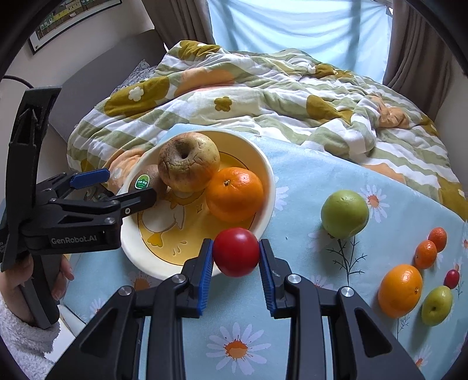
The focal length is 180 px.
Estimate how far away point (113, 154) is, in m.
0.60
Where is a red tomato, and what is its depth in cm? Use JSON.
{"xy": [236, 252], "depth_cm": 10.3}
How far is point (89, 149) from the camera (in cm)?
61.8
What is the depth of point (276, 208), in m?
0.21
